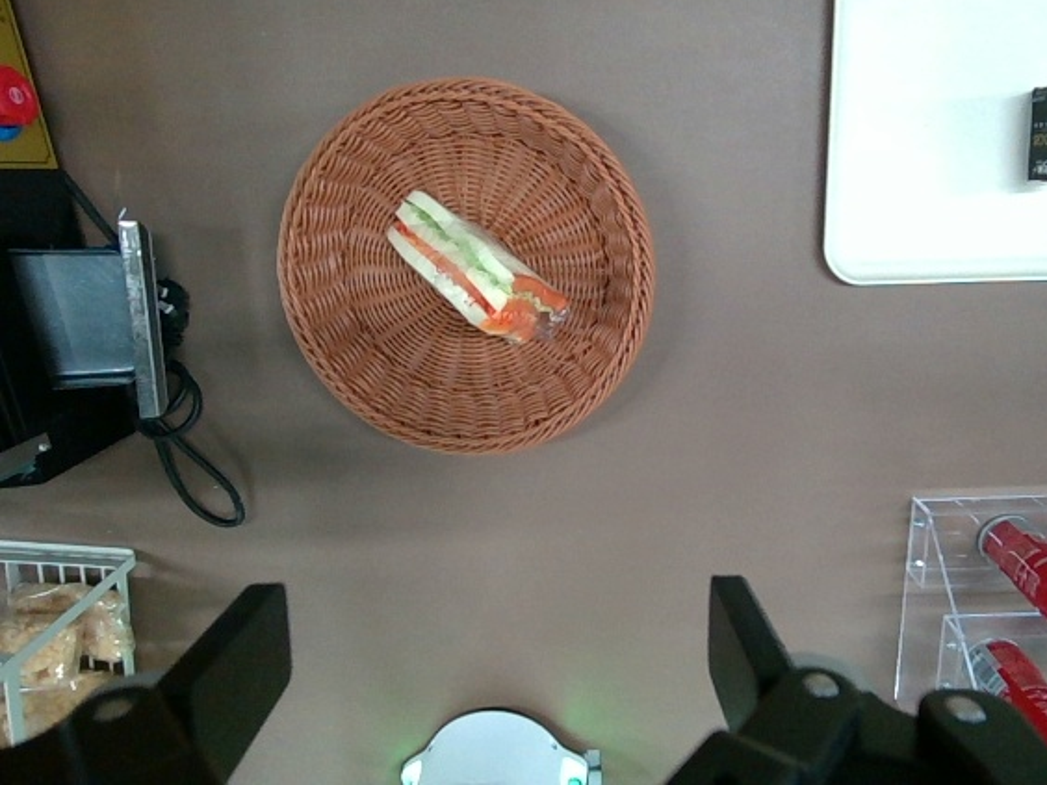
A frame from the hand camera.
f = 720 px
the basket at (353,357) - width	0.293 m
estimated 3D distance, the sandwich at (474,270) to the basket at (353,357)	0.162 m
